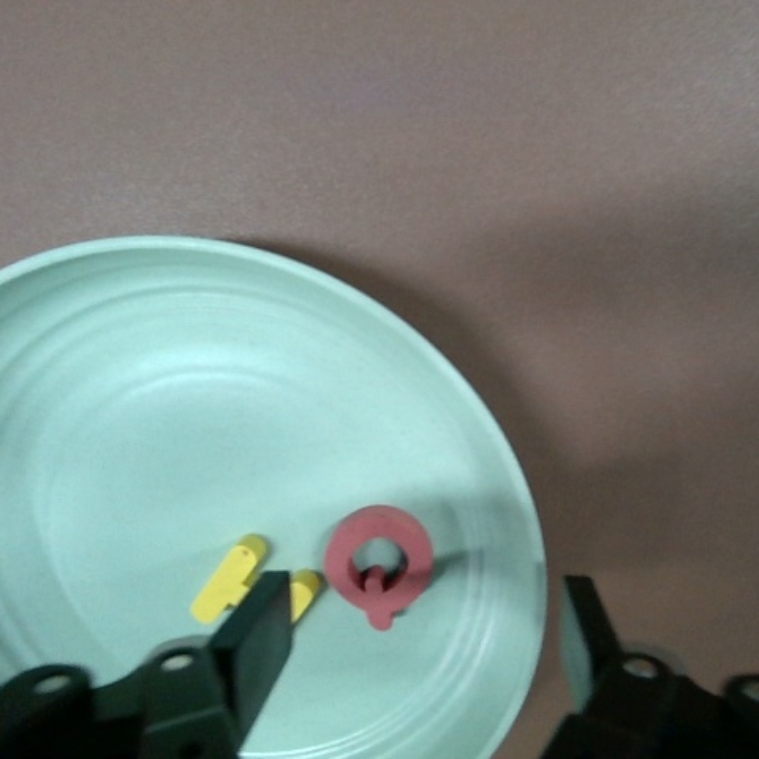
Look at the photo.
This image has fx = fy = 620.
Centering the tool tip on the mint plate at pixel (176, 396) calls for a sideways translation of 7.7 cm left.
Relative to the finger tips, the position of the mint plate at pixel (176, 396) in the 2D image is higher.
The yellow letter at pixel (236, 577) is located 6.6 cm from the end effector's fingertips.
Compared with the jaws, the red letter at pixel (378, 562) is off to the left.
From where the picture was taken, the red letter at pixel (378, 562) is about 19.3 cm away.
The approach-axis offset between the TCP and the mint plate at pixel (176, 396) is 2.6 cm.
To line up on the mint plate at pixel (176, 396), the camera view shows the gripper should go up.
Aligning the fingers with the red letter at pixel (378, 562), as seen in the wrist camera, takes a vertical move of 0.4 cm up.
